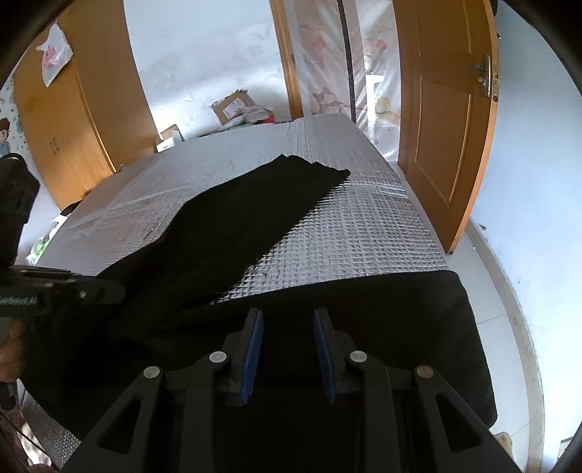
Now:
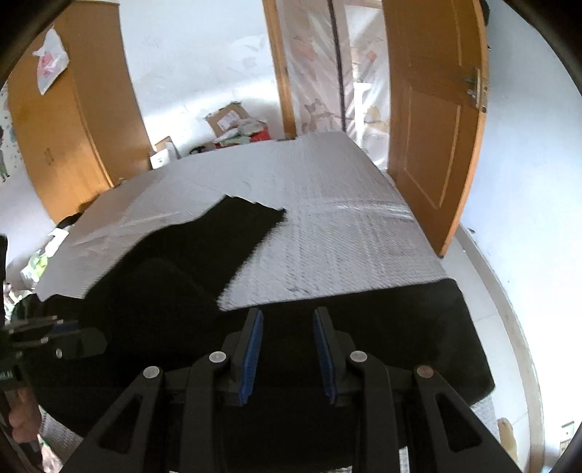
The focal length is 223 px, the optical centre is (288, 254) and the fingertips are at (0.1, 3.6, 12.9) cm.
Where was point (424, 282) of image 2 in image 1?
[425, 270]
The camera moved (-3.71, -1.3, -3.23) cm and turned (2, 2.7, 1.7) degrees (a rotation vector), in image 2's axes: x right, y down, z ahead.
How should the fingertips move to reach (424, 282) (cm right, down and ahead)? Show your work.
In image 1: (425, 270)
Lens distortion: too large to triangulate
Estimated depth ≈ 18.1 cm
Right of the camera ≈ 12.8 cm
Down from the camera ≈ 2.6 cm
Offset = (right, down, depth) - fingertips = (12.8, 2.6, 18.1) - (0.1, 3.6, 12.9) = (12.7, -1.0, 5.2) cm
Between the fingers? no
